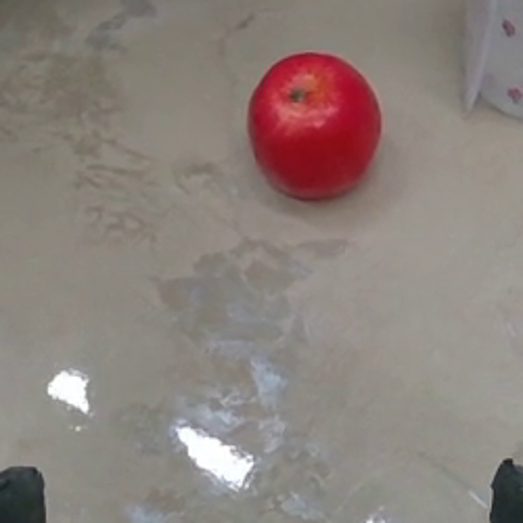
* **the red apple located at (312, 118) grasp width:** 0.07 metres.
* **the red apple located at (312, 118) observed depth:** 0.44 metres.
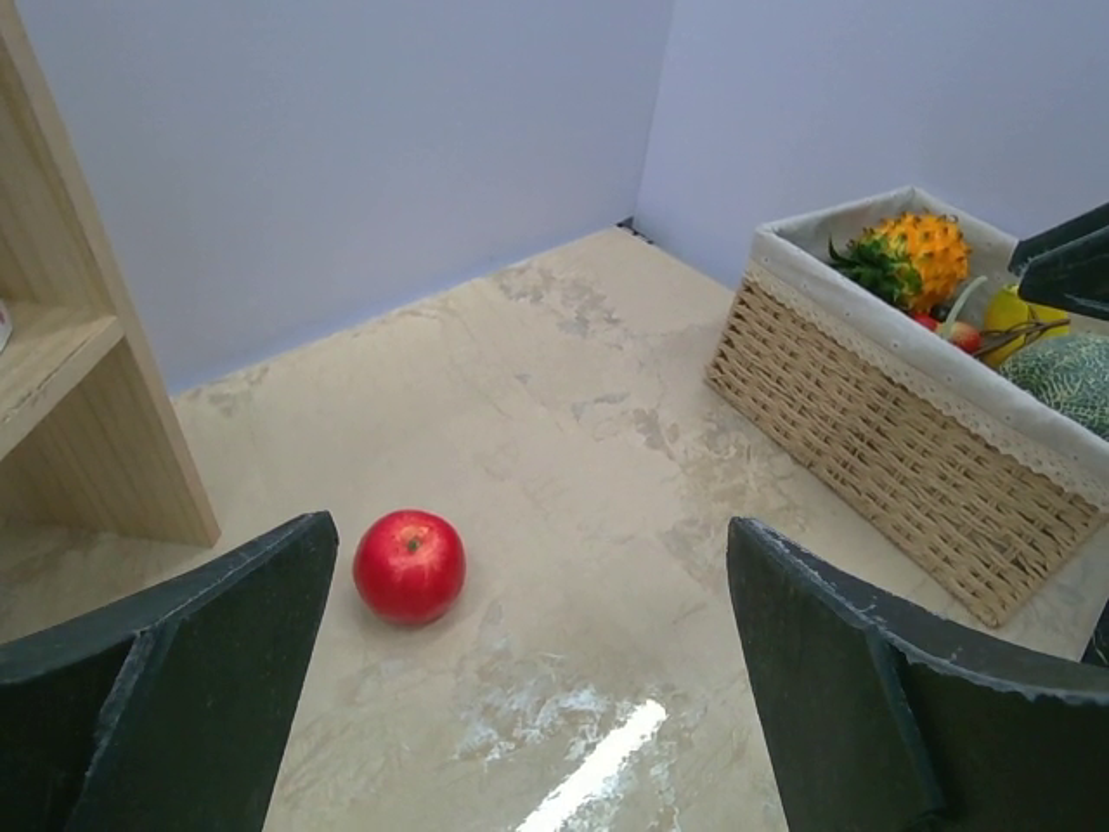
* **the red apple located at (409, 559) observed depth:** 0.45 metres.
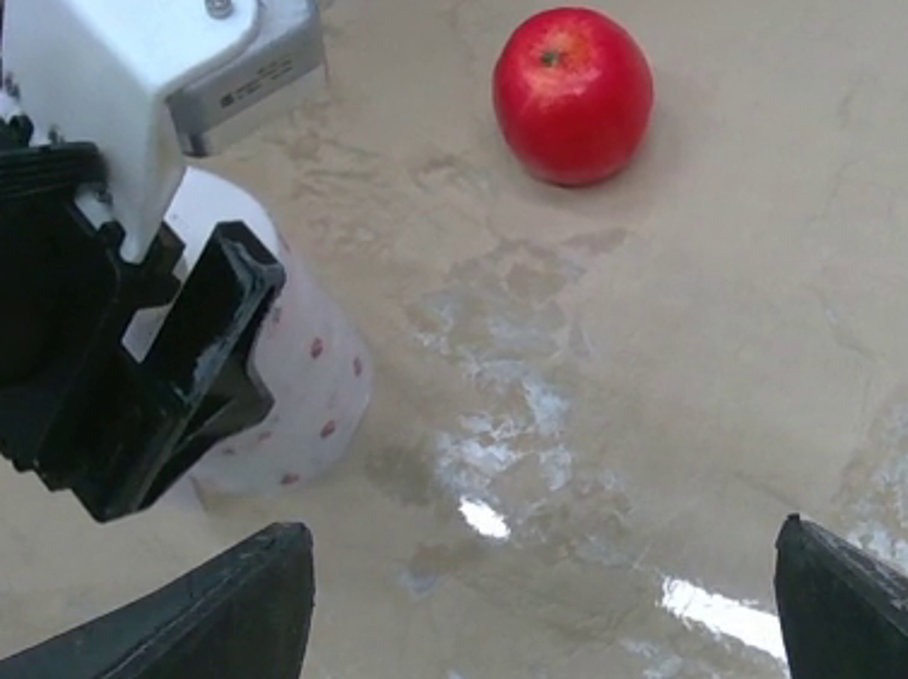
* **the red apple located at (569, 78) observed depth:** 0.42 metres.
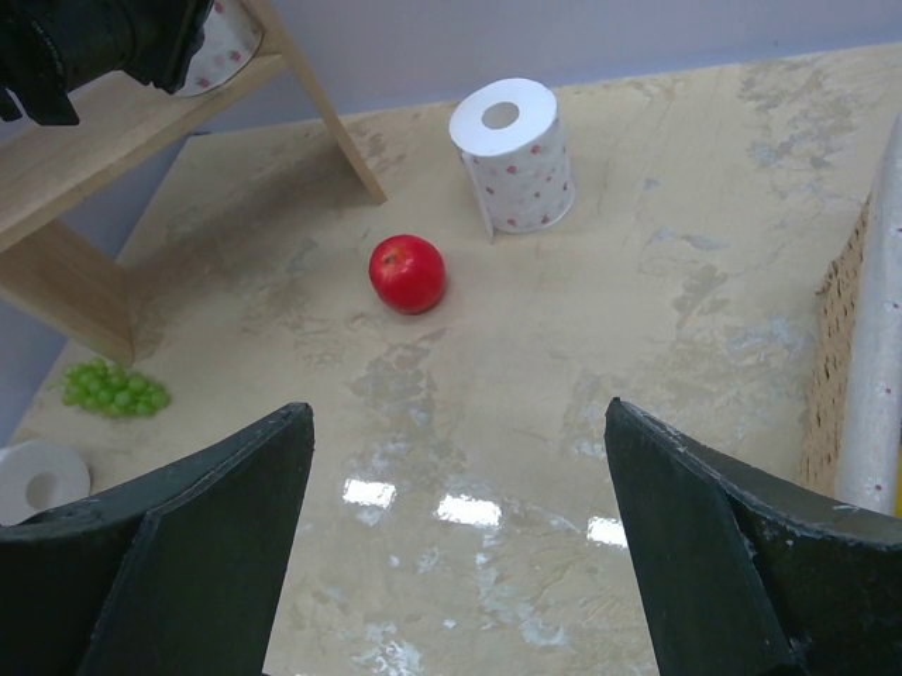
* **the shelf leg located at (58, 278) observed depth:** 0.65 metres.
